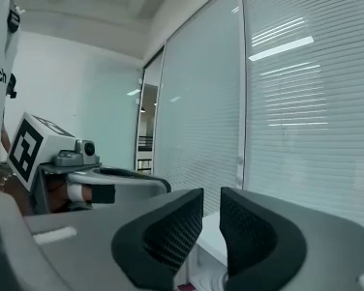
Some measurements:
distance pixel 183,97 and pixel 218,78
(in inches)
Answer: 16.5 in
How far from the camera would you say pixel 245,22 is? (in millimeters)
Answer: 630 mm
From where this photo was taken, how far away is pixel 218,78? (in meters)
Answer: 0.834 m
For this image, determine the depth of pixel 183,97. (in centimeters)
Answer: 119.5 cm
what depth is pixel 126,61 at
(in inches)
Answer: 96.2 in
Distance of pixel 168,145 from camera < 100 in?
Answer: yep
